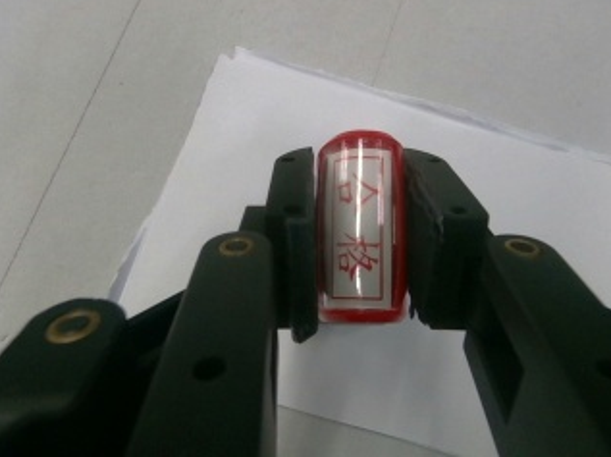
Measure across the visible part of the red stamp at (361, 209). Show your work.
Actual span ≈ 4.7 cm
Endpoints: (361, 132), (361, 321)
Span in pixels = 321 - 132 = 189 px
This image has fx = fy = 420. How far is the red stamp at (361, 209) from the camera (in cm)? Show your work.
Depth = focal length × actual span / span in pixels = 420 × 4.7 / 189 = 10.4 cm
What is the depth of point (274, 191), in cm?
9.4
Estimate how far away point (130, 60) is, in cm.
14.5
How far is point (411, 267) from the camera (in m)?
0.100
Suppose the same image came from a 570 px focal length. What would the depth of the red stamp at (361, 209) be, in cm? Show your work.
Depth = focal length × actual span / span in pixels = 570 × 4.7 / 189 = 14.2 cm
